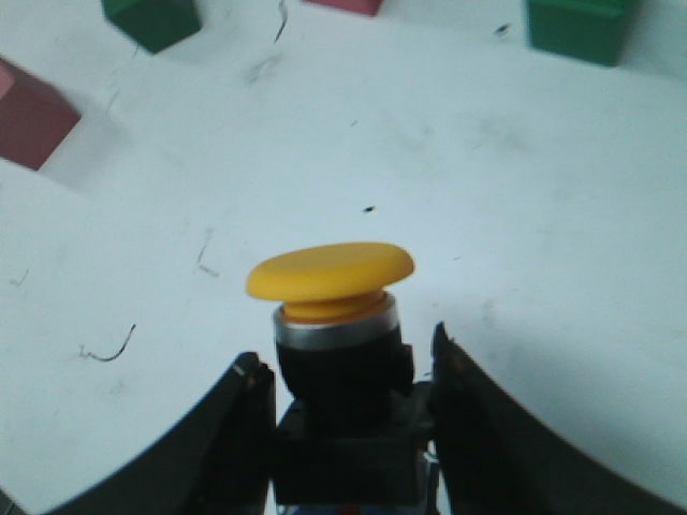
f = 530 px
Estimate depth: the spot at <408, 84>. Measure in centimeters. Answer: Roughly 33.3 centimeters
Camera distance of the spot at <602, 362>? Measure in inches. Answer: Roughly 10.4 inches
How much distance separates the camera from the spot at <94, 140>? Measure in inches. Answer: Roughly 16.1 inches
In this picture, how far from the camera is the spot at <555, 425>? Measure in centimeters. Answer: Roughly 26.4 centimeters
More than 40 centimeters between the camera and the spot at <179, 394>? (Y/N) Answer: N
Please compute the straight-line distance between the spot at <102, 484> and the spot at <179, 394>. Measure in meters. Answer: Roughly 0.280 meters
